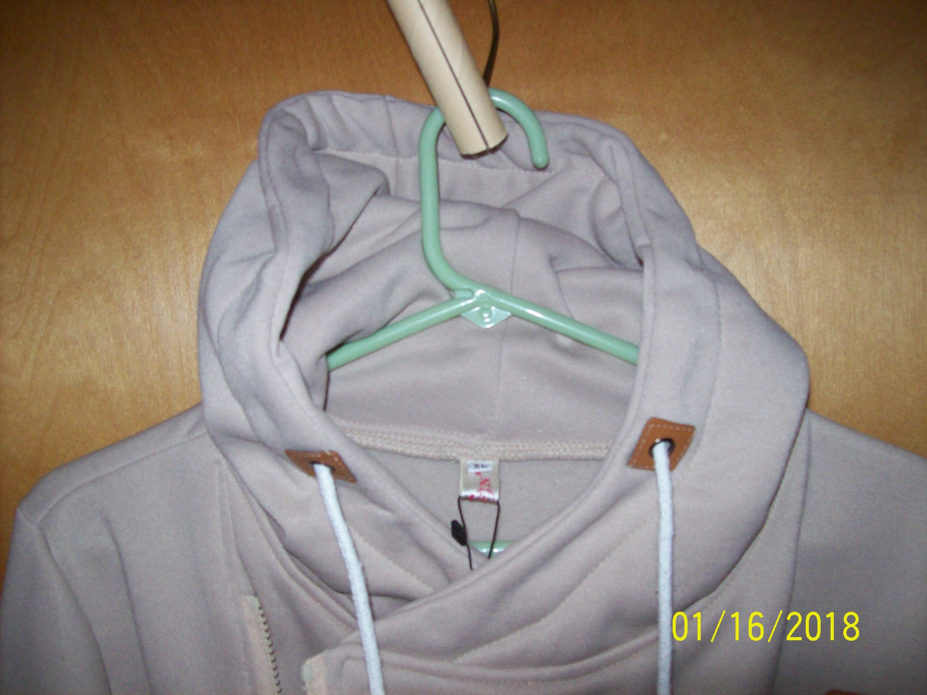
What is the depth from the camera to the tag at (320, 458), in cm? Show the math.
Opposite edges: (285, 451), (355, 481)
Physical span across the view ~ 3.6 cm
Span in pixels = sqrt((355 - 285)**2 + (481 - 451)**2) = 76 px
Focal length ~ 960 px
Distance from the camera = focal length * physical span / span in pixels = 960 * 3.6 / 76 = 45.5 cm
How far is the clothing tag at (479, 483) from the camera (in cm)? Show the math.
Opposite edges: (479, 459), (479, 501)
Physical span across the view ~ 2.1 cm
Span in pixels = 501 - 459 = 42 px
Distance from the camera = focal length * physical span / span in pixels = 960 * 2.1 / 42 = 48.0 cm
